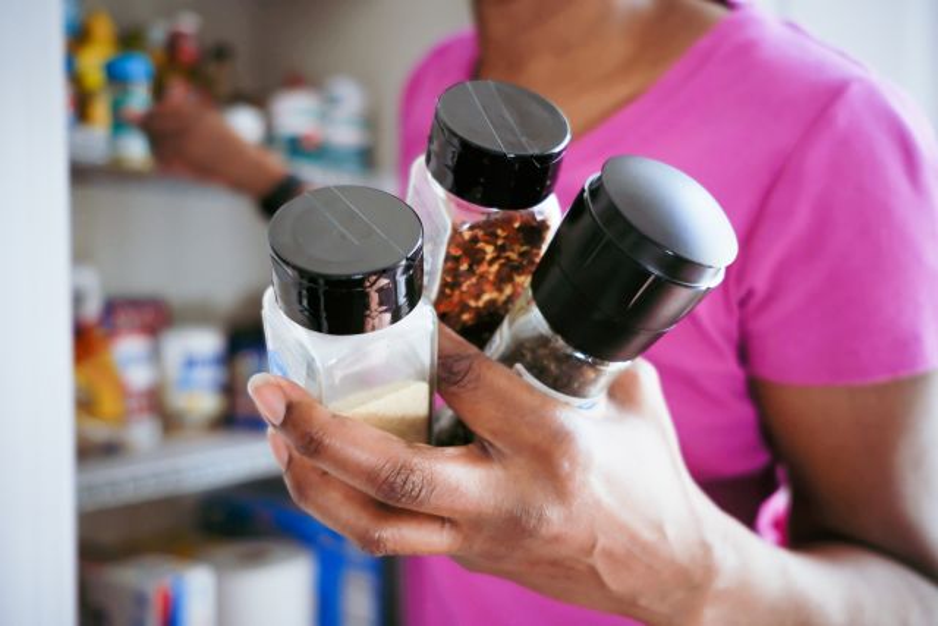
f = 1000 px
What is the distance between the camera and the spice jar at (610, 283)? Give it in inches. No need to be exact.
~12 in.
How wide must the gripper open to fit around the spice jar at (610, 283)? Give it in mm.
~46 mm.
